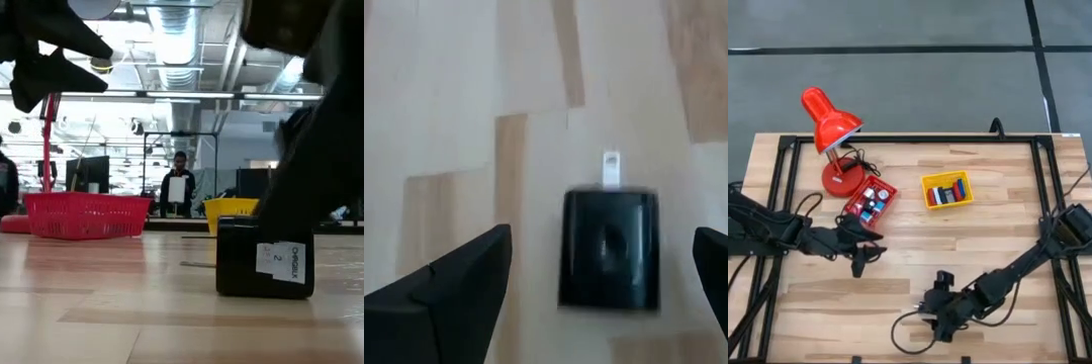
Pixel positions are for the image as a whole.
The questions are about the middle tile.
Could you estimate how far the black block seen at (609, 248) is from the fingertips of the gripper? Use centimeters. 0.8 centimeters
